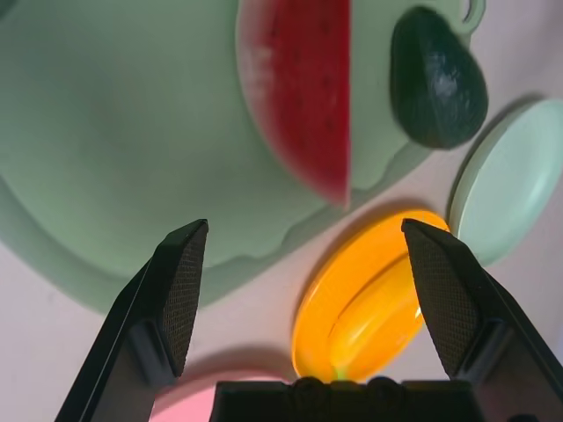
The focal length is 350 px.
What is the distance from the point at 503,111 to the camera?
308 millimetres

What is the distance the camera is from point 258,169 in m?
0.217

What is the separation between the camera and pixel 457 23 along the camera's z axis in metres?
0.243

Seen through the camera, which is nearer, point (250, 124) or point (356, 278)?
point (250, 124)

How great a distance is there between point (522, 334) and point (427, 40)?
194 mm

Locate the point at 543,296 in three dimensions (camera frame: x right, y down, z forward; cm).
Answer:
(40.2, 13.0, 51.7)

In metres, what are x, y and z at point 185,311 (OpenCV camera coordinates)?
(-0.026, 0.029, 0.099)

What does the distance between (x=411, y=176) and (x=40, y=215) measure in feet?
0.845

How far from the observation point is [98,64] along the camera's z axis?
0.522 ft

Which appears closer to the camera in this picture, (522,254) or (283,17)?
(283,17)

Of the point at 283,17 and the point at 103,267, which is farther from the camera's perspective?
the point at 103,267

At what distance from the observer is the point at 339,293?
289 millimetres

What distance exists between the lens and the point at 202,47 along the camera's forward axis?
17.5 cm

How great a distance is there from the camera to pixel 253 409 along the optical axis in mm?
61

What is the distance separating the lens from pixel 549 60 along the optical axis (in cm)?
30.8

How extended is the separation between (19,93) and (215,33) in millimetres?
94

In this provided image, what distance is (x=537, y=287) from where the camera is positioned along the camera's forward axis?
490 millimetres

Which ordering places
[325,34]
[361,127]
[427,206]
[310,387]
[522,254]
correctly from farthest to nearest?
[522,254] → [427,206] → [361,127] → [325,34] → [310,387]

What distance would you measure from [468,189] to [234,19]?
249 mm

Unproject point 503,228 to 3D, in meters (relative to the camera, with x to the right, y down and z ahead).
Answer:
(0.249, 0.019, 0.377)

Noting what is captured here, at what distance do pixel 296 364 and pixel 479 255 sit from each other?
233 millimetres

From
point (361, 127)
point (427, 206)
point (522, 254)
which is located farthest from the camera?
point (522, 254)

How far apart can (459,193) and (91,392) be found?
0.330m
